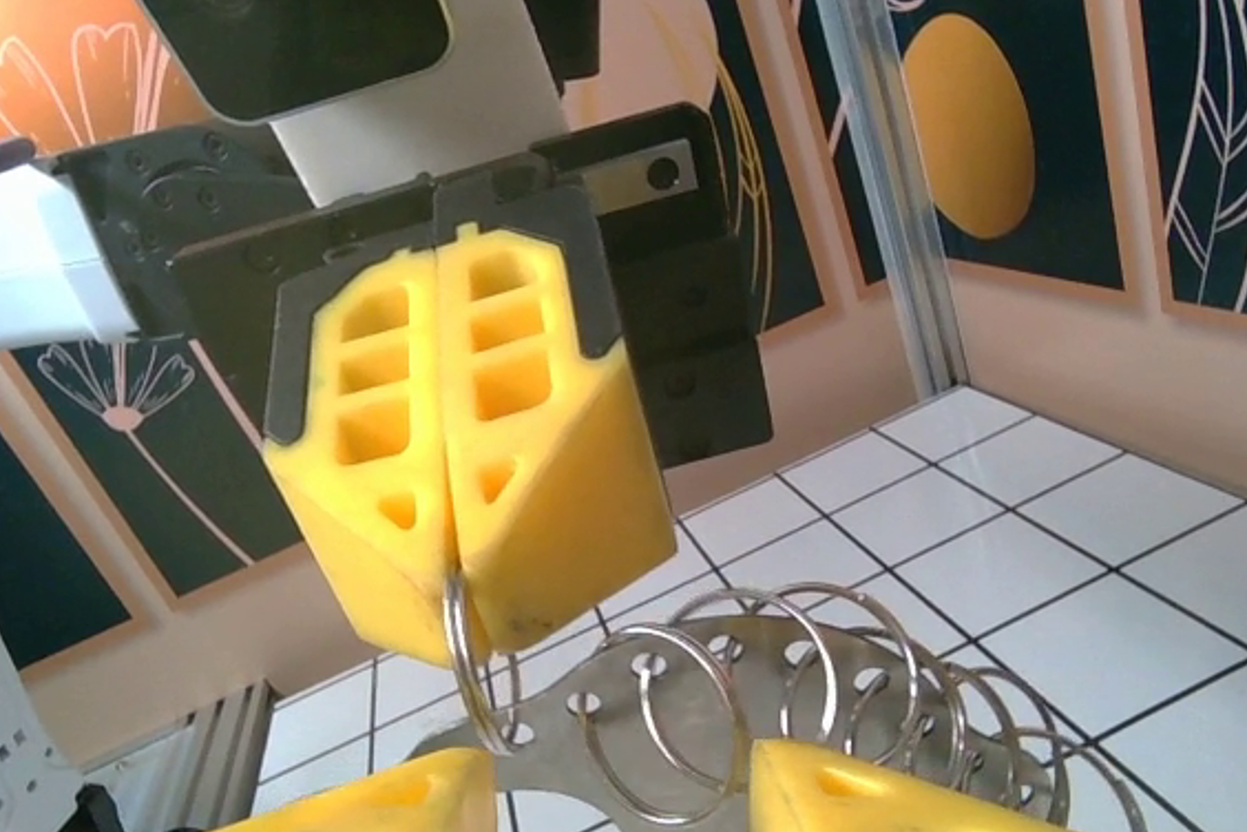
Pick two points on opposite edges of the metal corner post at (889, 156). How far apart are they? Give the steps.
Actual size ~ 5.2 cm
Edges: (858, 164), (918, 149)
Apparent size = sqrt((918 - 858)**2 + (164 - 149)**2) = 62 px
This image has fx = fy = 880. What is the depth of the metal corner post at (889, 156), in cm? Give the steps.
Depth = focal length * actual size / apparent size = 880 * 5.2 / 62 = 73.8 cm
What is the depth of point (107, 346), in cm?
70.2
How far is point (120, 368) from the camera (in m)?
0.709
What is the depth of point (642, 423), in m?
0.118
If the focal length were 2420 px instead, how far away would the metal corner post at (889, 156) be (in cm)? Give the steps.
Depth = focal length * actual size / apparent size = 2420 * 5.2 / 62 = 203.0 cm
